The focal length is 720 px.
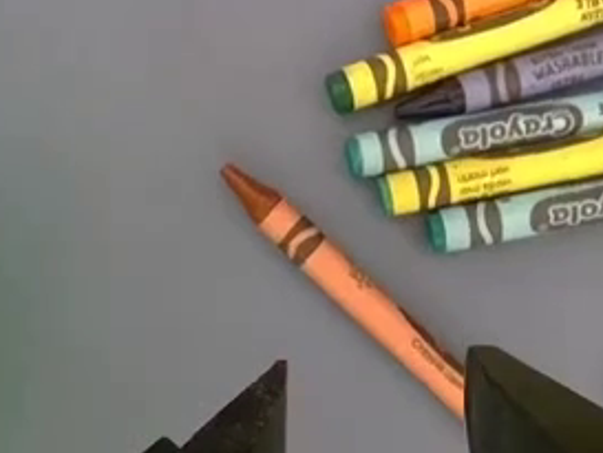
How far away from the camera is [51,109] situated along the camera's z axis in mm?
143

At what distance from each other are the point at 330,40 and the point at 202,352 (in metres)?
0.069

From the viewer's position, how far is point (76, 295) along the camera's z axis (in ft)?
0.478

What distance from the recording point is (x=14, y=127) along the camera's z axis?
14.3 cm

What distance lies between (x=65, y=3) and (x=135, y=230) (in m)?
0.047

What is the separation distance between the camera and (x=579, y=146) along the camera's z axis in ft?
0.470

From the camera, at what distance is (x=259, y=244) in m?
0.148

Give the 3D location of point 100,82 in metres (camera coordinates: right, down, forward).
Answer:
(-0.040, -0.028, 0.143)

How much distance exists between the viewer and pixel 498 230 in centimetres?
14.4

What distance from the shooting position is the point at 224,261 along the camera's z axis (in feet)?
0.484

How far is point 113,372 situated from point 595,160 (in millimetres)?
107

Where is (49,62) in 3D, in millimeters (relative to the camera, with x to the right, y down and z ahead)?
(-50, -32, 142)

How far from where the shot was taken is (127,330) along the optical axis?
0.147m

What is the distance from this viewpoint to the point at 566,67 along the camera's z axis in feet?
0.473

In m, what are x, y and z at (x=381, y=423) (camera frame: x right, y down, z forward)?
(0.017, 0.042, 0.153)

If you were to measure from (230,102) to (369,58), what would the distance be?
0.030 m

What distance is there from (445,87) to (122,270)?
0.246 feet

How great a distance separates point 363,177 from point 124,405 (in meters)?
0.069
